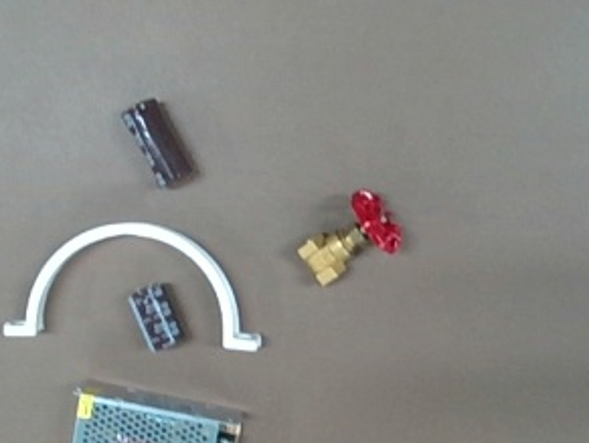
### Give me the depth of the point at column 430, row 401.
about 62.1cm

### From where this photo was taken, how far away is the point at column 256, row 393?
about 62.1cm

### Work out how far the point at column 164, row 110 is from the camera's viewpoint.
about 60.7cm

